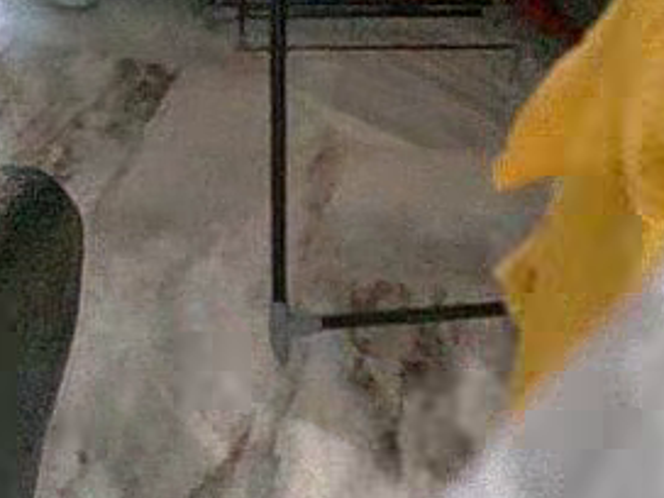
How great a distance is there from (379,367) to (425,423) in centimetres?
8.0

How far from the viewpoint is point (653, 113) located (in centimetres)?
44.3

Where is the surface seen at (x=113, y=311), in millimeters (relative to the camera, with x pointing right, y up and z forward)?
(-231, -64, 1040)

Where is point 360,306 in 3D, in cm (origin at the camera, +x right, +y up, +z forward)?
(2.9, -6.2, 108.5)

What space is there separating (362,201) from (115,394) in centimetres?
40.7

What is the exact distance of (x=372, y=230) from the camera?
1181 mm

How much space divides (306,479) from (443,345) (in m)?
0.225

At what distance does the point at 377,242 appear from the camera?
1163mm

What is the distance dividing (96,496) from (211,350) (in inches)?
7.70

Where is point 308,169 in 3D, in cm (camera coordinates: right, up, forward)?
(-3.1, 10.2, 125.3)

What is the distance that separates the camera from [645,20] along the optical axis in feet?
1.506

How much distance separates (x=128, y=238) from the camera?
112.5cm

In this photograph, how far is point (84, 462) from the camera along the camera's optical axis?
90.5cm

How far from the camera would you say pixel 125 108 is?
131.1 cm

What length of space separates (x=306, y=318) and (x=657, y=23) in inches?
24.37

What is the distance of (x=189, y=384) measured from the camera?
38.64 inches

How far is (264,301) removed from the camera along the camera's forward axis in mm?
1073
